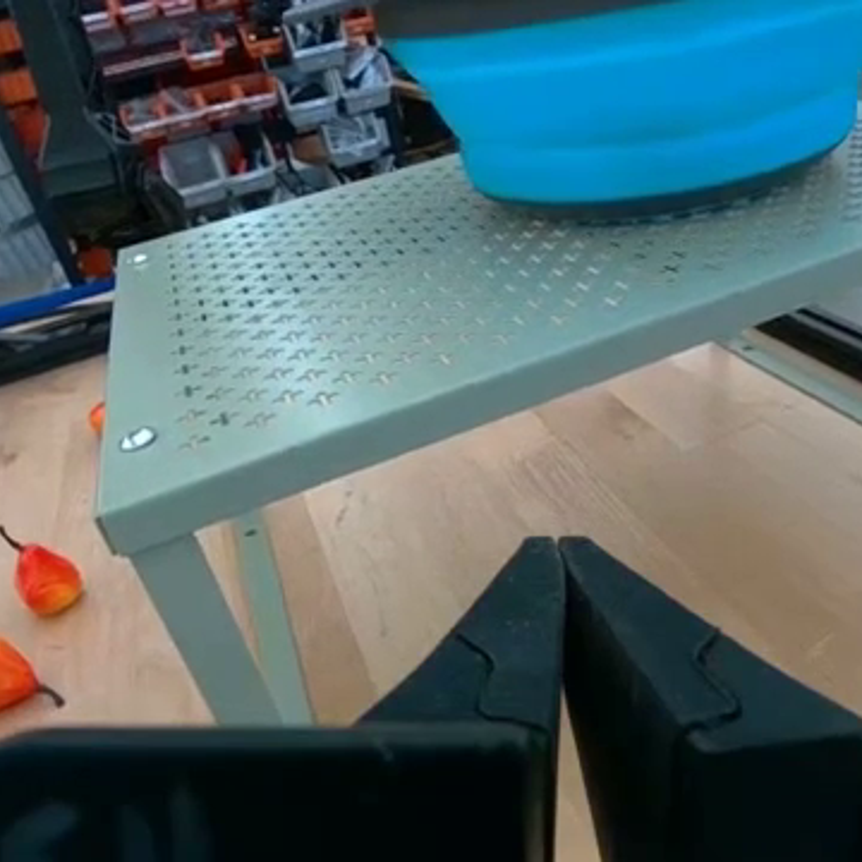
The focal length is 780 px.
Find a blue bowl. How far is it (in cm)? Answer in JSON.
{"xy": [662, 99], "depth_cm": 21.8}
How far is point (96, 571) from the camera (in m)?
0.409
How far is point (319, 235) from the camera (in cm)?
31.0
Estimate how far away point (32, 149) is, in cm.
237.5
